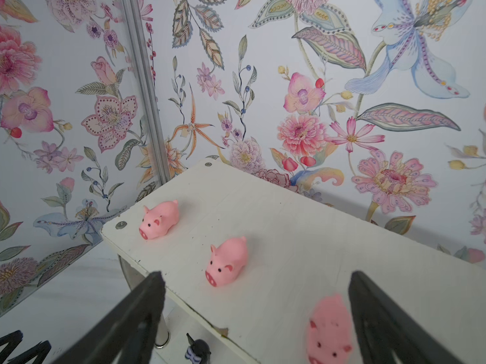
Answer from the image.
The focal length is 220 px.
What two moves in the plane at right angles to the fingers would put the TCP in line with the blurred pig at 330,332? Right 2.3 inches, down 3.8 inches.
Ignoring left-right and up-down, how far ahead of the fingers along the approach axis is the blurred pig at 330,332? About 1.1 inches.
